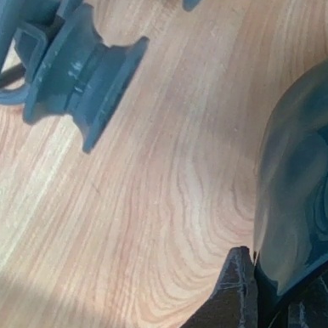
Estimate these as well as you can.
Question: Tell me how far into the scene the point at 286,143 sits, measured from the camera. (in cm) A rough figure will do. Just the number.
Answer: 14

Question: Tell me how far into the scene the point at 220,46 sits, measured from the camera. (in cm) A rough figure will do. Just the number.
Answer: 20

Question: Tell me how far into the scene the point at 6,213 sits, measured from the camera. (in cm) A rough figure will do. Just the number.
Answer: 25

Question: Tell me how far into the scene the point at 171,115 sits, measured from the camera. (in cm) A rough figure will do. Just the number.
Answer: 21

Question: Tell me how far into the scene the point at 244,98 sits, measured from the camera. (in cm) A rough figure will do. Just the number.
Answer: 20

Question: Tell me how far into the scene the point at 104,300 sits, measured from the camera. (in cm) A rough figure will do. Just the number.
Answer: 25

